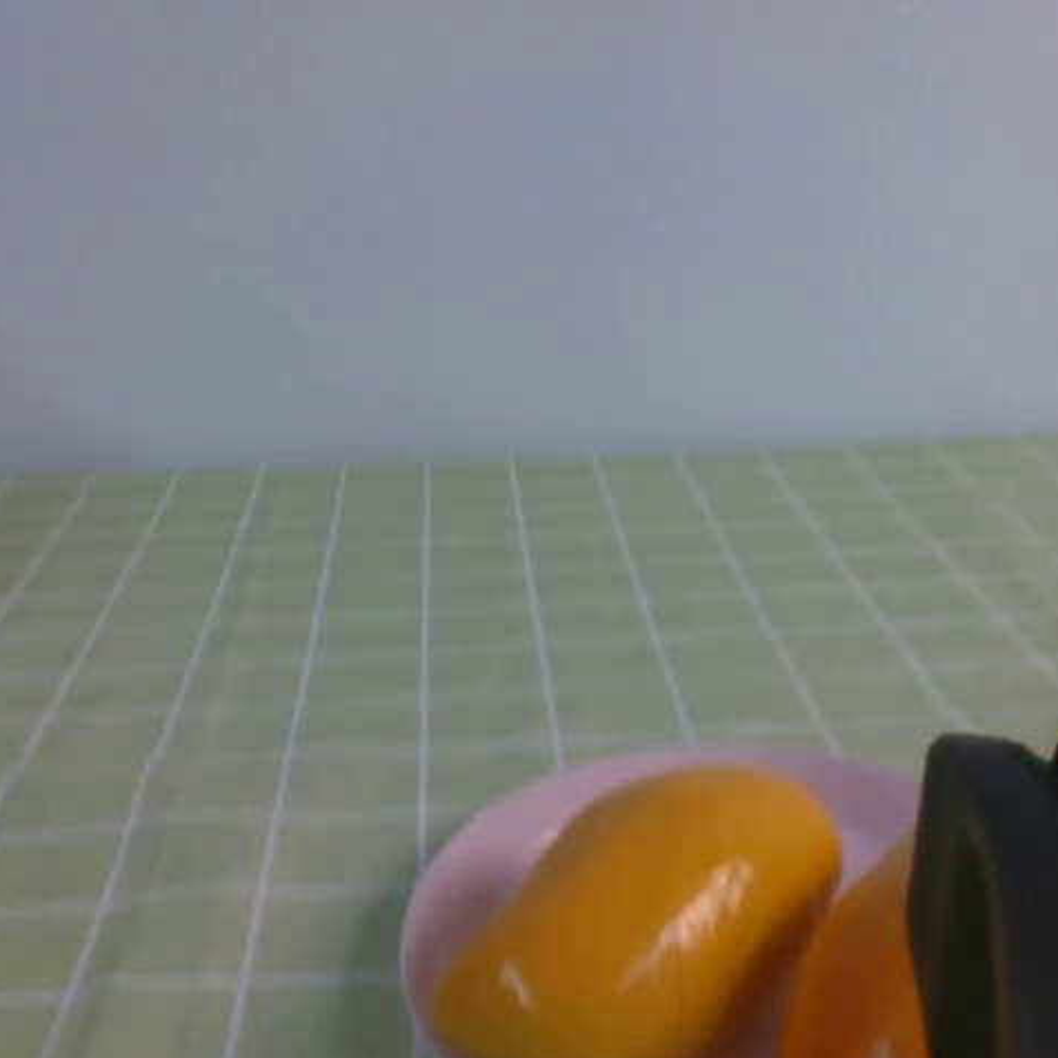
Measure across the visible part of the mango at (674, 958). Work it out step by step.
Physical span ≈ 6.1 cm
Edge pixels: (545, 850), (749, 1021)
Span in the image = √((749 − 545)² + (1021 − 850)²) = 266 px
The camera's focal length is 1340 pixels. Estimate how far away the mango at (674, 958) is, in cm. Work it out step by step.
Distance = focal length × physical span / span in the image = 1340 × 6.1 / 266 = 30.7 cm
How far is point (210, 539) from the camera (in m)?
0.66
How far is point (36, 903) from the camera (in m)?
0.40
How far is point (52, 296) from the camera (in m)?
0.70
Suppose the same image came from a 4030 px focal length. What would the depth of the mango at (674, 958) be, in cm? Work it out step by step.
Distance = focal length × physical span / span in the image = 4030 × 6.1 / 266 = 92.4 cm
